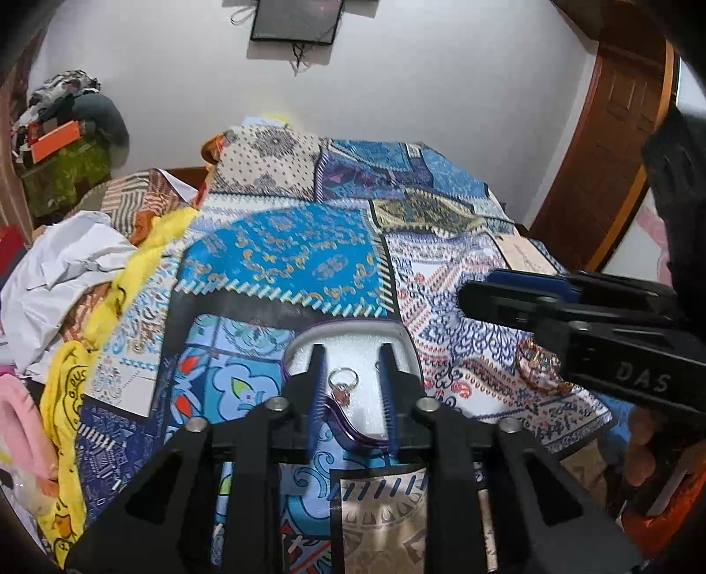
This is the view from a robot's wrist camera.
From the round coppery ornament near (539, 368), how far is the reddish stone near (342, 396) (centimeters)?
17.3

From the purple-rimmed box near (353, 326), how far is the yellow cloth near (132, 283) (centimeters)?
30.2

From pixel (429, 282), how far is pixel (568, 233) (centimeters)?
195.8

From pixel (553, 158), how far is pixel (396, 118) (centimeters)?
142.7

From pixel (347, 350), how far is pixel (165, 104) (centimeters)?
156.6

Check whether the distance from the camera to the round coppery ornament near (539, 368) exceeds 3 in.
Yes.

